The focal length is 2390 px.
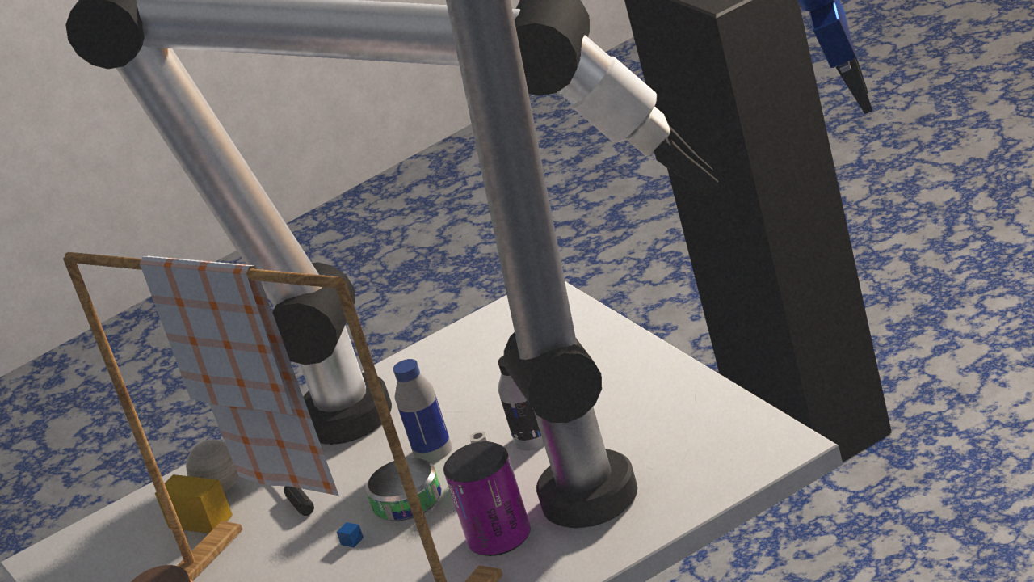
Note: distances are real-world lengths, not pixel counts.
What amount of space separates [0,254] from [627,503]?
2.924 metres

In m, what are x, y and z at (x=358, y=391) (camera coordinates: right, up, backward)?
(-0.197, -0.125, -2.964)

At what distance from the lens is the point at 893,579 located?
3.940 metres

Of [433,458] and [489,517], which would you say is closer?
[489,517]

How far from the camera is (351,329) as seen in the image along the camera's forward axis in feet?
7.883

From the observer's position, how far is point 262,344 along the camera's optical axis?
248.4 centimetres

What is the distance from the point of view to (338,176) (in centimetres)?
572.7

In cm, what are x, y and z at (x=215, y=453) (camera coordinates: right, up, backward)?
(-36.6, -19.6, -289.8)

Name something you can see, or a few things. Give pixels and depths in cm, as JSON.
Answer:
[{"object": "can", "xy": [392, 491], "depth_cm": 277.1}]

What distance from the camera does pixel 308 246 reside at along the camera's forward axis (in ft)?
18.201

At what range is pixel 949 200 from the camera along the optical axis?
4968 millimetres

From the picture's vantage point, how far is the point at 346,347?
2939mm

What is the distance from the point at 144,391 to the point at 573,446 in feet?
8.701

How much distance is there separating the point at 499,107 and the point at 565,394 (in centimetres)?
34.1

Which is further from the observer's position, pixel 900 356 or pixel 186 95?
pixel 900 356

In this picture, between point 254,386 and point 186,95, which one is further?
point 186,95

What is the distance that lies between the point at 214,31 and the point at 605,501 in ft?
2.261

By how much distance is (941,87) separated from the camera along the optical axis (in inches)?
213.33
